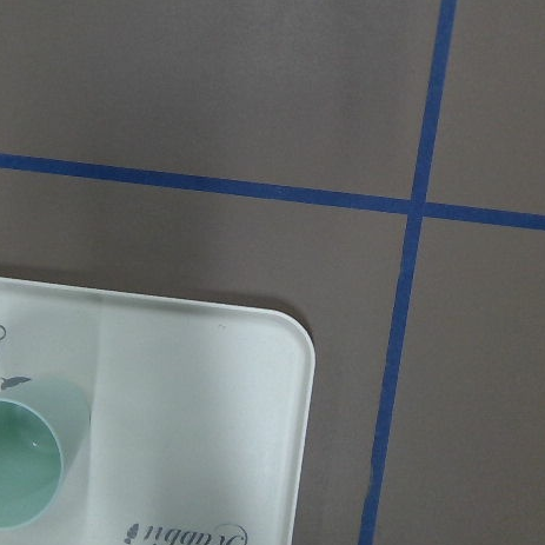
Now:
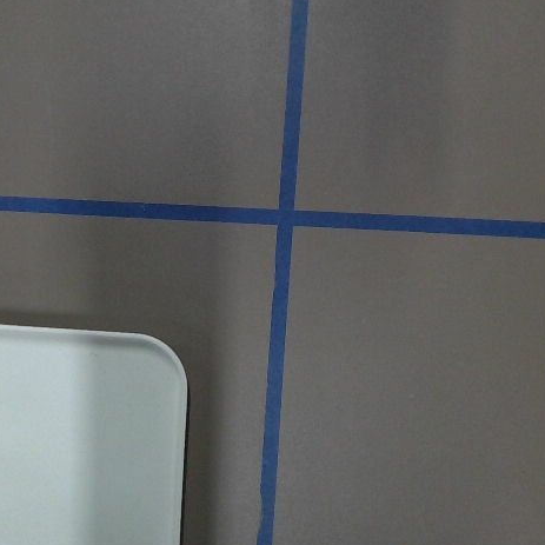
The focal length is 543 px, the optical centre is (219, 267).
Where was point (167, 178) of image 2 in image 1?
[305, 162]
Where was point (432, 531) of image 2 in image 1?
[524, 503]
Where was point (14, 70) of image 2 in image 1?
[159, 44]
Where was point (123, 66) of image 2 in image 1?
[269, 49]
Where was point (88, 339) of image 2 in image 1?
[217, 312]
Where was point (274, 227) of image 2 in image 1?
[405, 217]
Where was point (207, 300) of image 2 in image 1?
[334, 282]
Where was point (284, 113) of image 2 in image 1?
[423, 108]
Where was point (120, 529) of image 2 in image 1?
[234, 491]
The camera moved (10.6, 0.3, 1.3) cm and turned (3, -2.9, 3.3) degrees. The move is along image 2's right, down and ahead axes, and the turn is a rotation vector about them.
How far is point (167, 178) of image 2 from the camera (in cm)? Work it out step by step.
Match in image 1: (305, 162)
Lens distortion: small
Without the rotation = (305, 162) rotated by (-3, 2.9, -3.3) degrees = (327, 185)
Shift in x = 327 - 167 = 160 px
Pixels from centre = 327 - 219 = 108 px
Depth = (focal length · move right - pixels from centre · move ahead) / shift = (543 · 10.6 - 108 · 1.3) / 160 = (5755.8 - 140.4) / 160 = 5615.4 / 160 = 35.1 cm
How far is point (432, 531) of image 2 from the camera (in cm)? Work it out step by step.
Match in image 1: (524, 503)
Lens distortion: small
Without the rotation = (524, 503) rotated by (-3, 2.9, -3.3) degrees = (584, 526)
Shift in x = 584 - 432 = 152 px
Pixels from centre = 584 - 219 = 365 px
Depth = (focal length · move right - pixels from centre · move ahead) / shift = (543 · 10.6 - 365 · 1.3) / 152 = (5755.8 - 474.5) / 152 = 5281.3 / 152 = 34.7 cm
